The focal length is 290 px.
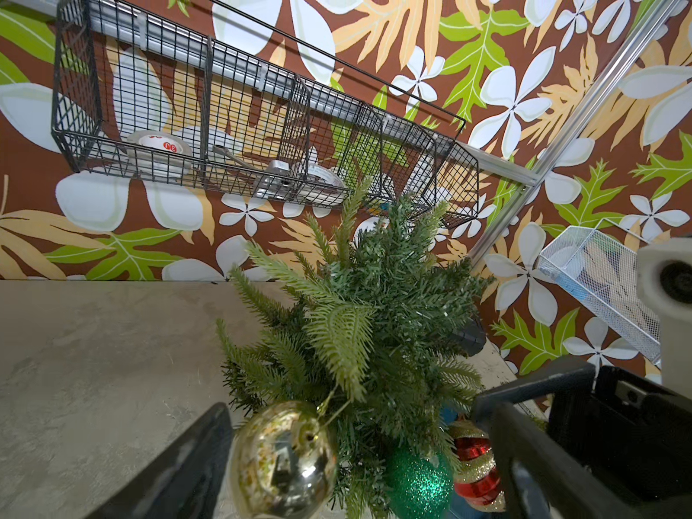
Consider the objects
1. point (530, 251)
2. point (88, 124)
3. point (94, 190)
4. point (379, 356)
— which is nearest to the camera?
point (379, 356)

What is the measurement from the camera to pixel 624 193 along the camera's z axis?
0.61m

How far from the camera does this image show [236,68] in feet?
1.24

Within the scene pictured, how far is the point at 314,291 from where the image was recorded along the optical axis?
0.661 ft

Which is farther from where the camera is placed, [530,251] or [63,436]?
[530,251]

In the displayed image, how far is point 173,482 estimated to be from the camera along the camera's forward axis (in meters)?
0.07

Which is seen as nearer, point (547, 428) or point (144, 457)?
point (547, 428)

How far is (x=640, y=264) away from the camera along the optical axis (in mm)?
132

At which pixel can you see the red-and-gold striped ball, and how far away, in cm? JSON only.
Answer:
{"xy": [476, 468], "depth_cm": 23.2}

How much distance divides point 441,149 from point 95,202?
59.9cm

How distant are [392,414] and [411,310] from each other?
0.08 metres

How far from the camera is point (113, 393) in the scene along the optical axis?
0.42m

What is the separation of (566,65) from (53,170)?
36.44 inches

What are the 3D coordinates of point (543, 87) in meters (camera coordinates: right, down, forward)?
(0.430, -0.352, 0.603)

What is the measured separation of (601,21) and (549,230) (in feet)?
1.41

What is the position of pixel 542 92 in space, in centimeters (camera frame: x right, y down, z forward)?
(43.4, -34.5, 61.1)

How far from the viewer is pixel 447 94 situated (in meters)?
0.53

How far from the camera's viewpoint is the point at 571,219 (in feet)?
2.32

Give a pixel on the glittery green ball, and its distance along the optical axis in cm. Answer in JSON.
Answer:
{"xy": [418, 482], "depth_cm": 21.1}
